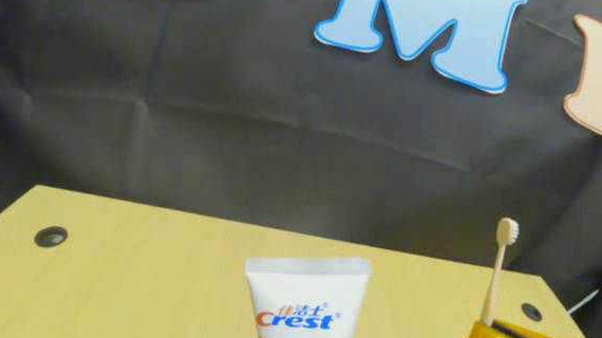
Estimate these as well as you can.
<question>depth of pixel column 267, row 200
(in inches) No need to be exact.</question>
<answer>29 inches.</answer>
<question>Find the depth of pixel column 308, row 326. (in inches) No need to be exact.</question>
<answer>It's 3 inches away.</answer>
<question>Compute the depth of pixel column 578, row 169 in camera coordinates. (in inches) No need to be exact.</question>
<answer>That's 26 inches.</answer>
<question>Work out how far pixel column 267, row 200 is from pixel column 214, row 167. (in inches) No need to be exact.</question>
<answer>Best guess: 6 inches.</answer>
